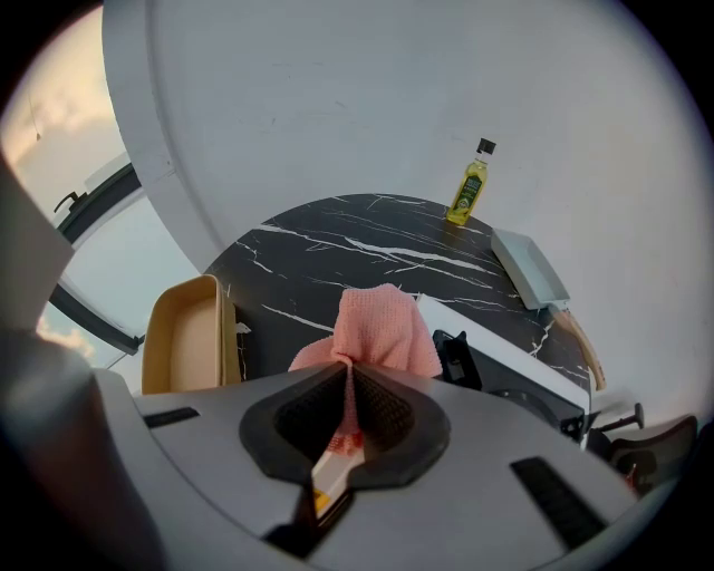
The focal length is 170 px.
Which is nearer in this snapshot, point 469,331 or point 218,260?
point 469,331

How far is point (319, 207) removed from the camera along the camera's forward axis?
379mm

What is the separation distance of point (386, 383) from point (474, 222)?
19.78 inches

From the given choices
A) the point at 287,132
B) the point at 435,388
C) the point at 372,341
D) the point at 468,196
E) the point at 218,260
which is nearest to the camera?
the point at 435,388

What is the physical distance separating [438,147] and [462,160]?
4.91 inches

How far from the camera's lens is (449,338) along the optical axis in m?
0.117

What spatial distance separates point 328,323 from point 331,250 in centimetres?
13.6

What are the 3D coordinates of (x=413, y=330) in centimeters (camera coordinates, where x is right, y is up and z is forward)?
(4.2, -3.5, 11.5)

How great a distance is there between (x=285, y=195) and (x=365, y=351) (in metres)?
0.637

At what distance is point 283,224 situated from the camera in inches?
13.08

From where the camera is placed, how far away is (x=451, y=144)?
54.1cm

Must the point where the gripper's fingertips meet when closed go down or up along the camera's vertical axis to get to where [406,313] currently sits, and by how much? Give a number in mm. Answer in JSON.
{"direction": "up", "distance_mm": 30}

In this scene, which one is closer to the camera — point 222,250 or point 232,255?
point 232,255

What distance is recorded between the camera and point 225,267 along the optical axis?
25.5 cm

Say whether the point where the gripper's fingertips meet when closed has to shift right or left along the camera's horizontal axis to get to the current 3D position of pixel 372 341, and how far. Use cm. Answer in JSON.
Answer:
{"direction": "right", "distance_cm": 1.9}

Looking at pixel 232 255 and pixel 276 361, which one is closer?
pixel 276 361

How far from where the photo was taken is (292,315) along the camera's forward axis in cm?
21.3

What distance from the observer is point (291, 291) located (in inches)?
9.24

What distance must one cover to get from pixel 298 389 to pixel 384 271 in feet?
0.731

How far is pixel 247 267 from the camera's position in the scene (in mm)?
258

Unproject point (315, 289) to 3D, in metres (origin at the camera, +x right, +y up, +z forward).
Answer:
(-0.057, -0.011, 0.240)

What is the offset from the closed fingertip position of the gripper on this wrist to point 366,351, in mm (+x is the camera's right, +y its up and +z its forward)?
(15, 5, 3)

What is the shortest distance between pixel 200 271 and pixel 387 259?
0.647m

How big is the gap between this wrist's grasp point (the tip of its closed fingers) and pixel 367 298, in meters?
0.045

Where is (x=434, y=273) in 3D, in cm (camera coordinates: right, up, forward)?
(13.6, 1.4, 27.1)

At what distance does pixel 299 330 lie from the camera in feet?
0.660

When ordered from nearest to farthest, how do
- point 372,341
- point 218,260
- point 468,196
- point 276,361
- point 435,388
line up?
1. point 435,388
2. point 372,341
3. point 276,361
4. point 218,260
5. point 468,196
